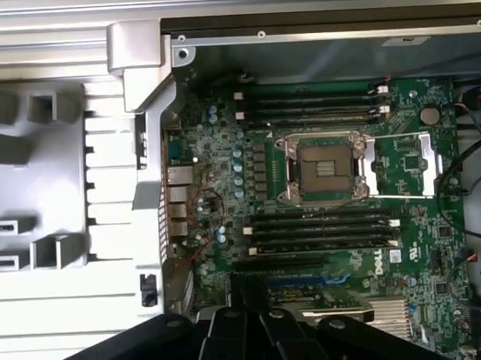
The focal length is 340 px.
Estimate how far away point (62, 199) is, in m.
0.372
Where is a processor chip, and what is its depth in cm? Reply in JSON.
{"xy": [324, 164], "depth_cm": 36.1}
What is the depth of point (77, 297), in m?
0.371
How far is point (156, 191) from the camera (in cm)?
21.9
